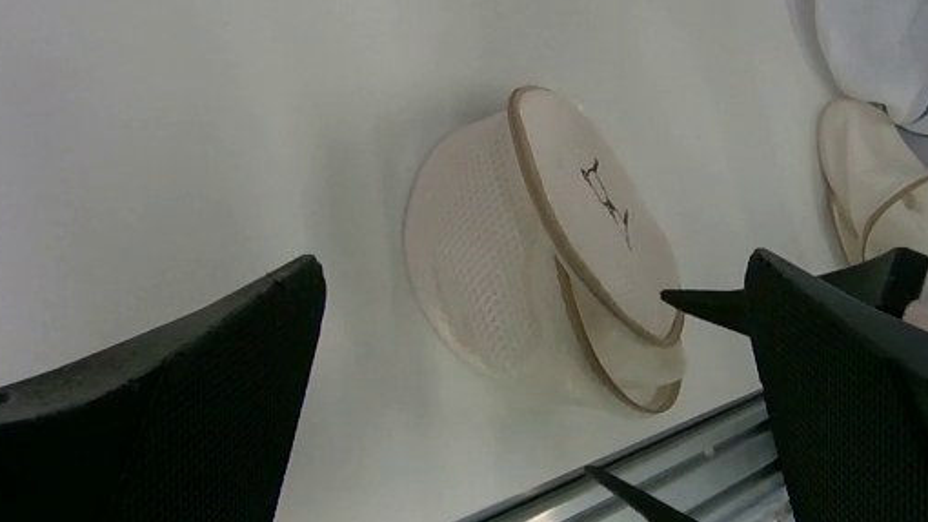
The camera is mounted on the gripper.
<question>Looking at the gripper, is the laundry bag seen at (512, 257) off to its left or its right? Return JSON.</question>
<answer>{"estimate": "left"}</answer>
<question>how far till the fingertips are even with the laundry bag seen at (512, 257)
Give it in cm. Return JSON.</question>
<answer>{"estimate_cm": 11.6}</answer>
